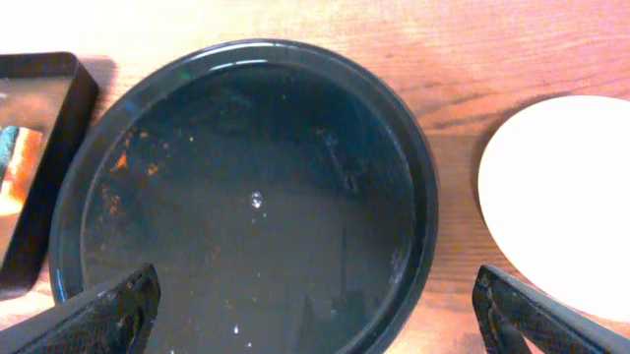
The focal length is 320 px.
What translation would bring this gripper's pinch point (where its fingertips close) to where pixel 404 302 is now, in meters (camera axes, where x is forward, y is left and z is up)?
(0.161, -0.074, -0.067)

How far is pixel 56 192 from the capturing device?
1.054 ft

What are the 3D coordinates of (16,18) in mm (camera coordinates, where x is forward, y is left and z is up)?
(443, 412, 220)

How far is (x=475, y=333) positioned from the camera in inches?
9.97

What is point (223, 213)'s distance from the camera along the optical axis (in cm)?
30.8

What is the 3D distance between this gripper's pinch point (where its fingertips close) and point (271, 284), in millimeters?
198

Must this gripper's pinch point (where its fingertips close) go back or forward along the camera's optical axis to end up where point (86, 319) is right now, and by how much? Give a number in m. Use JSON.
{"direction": "back", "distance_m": 0.024}

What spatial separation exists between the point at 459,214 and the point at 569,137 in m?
0.133

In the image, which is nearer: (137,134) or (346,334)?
(346,334)

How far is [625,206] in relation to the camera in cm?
27.5

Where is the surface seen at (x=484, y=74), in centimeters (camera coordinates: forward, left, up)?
(34.1, -18.6, 10.9)

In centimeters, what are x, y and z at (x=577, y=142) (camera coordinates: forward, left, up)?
(29.9, -25.1, 3.2)

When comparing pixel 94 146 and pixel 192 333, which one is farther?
pixel 94 146

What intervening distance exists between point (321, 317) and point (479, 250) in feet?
0.487

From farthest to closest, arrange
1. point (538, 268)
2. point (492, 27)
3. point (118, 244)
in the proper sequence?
point (492, 27), point (118, 244), point (538, 268)

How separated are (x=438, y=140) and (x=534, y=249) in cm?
12.6

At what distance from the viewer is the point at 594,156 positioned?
29.4 centimetres

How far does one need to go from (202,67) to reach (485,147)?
313mm

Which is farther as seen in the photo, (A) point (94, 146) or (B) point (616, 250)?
(A) point (94, 146)

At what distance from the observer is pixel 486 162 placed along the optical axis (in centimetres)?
29.3

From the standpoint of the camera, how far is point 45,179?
1.017 feet

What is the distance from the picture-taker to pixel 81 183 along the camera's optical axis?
1.059 ft

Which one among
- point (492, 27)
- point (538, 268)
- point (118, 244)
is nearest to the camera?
point (538, 268)

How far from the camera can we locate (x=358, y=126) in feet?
1.075

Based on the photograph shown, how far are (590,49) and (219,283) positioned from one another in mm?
450

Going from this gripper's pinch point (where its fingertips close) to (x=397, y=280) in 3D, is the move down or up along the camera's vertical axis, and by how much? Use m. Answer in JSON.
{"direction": "down", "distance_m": 0.054}
